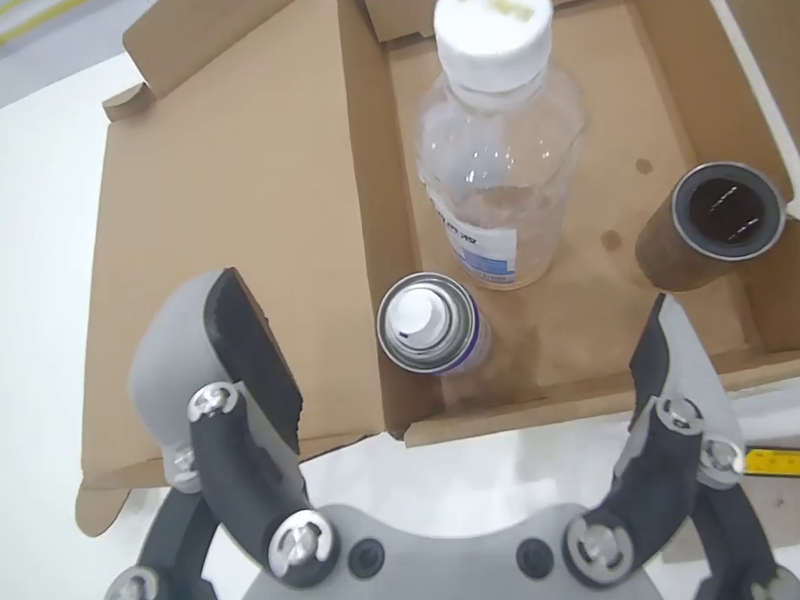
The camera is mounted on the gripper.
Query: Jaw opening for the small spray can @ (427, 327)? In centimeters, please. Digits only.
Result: 4.5
